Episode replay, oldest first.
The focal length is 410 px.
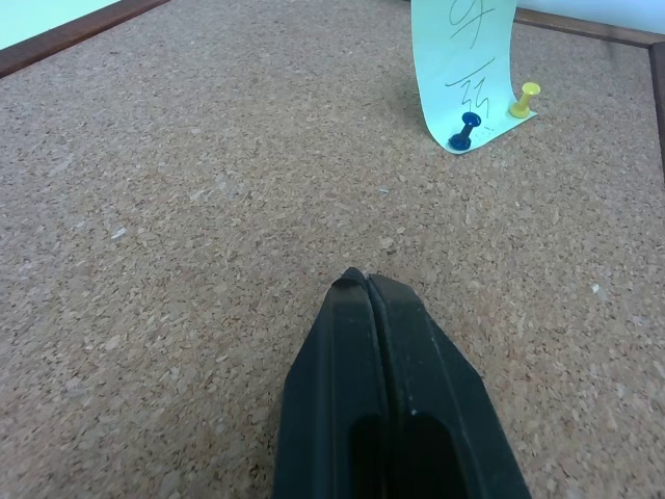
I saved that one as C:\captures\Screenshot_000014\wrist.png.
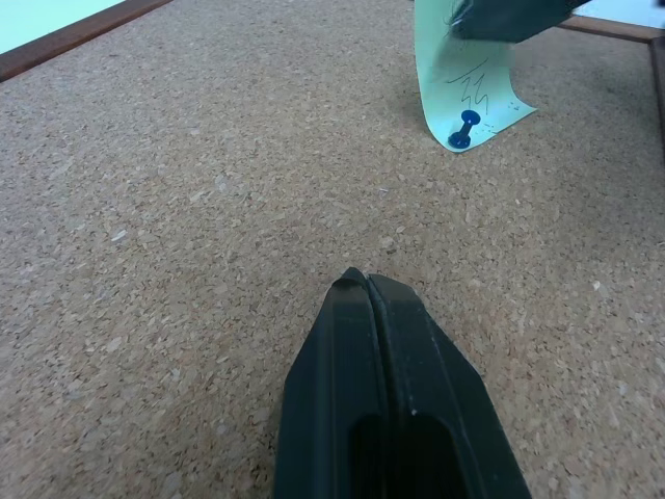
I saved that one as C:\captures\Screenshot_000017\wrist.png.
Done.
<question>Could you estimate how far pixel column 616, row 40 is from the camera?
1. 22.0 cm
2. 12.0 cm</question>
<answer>1. 22.0 cm</answer>
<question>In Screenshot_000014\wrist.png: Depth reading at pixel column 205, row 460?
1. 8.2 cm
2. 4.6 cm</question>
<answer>1. 8.2 cm</answer>
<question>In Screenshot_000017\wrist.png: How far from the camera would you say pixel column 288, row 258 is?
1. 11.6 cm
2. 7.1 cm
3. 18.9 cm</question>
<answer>1. 11.6 cm</answer>
